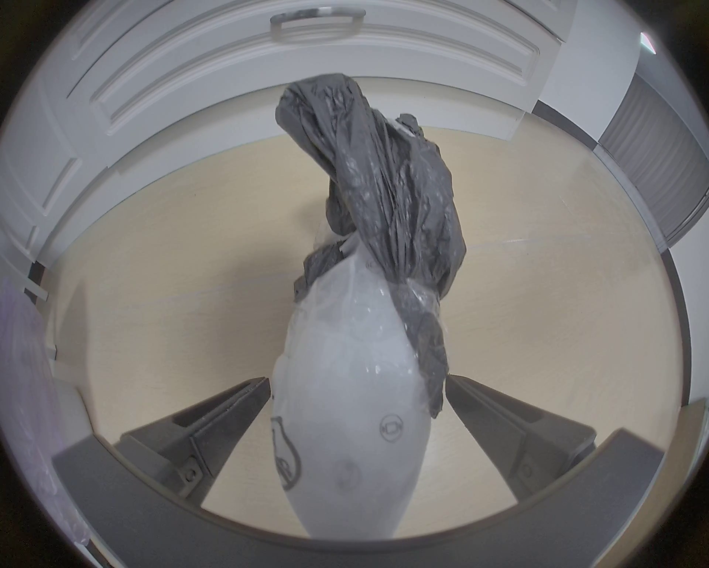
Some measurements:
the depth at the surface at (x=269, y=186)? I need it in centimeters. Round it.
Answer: About 19 cm
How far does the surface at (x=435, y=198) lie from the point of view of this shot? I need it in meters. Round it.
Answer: About 0.07 m
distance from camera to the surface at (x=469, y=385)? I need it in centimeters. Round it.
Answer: About 7 cm
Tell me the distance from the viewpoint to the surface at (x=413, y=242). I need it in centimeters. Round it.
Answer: About 7 cm
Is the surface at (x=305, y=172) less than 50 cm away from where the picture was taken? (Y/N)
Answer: Y
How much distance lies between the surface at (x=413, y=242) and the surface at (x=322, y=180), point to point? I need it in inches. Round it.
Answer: About 7 in
